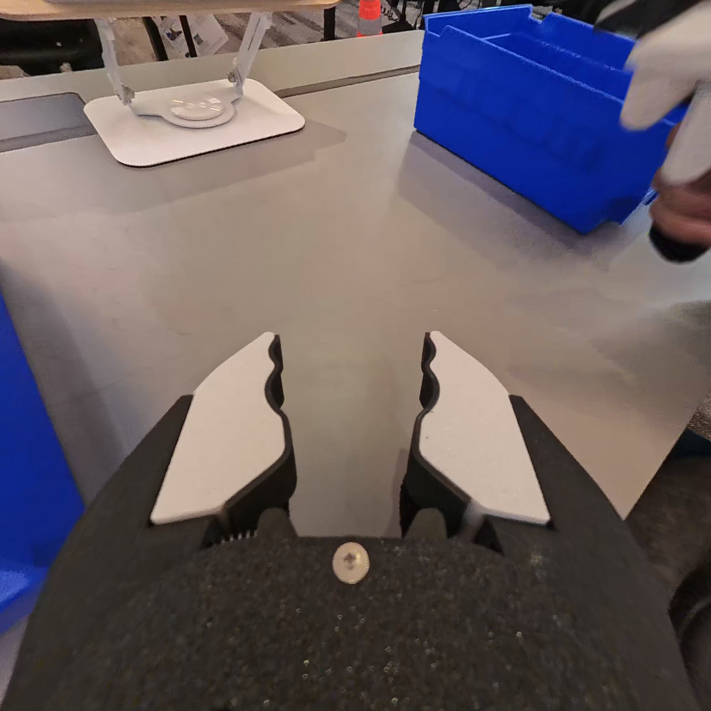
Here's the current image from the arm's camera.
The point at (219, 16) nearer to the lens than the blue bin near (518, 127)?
nope

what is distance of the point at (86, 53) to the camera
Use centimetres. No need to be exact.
About 117 centimetres.

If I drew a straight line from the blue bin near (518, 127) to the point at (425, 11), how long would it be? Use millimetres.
Approximately 3524 millimetres.

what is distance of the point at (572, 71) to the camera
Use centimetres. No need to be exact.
That's 39 centimetres.

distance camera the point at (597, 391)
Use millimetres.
I'd estimate 221 millimetres.

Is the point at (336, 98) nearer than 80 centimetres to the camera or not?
yep

